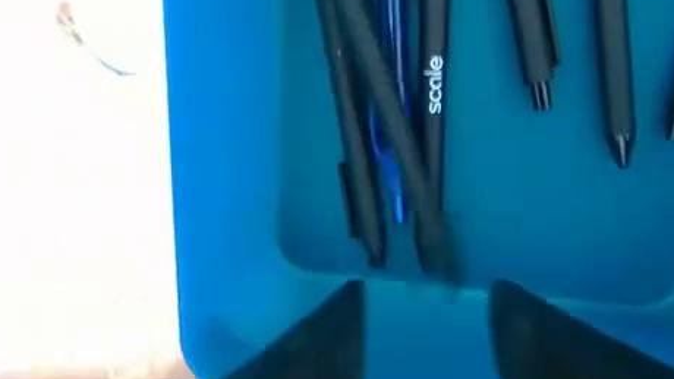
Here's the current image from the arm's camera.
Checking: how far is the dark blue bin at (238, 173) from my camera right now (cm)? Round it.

15

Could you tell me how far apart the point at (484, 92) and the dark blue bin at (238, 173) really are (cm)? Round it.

9

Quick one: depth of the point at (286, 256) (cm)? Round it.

19

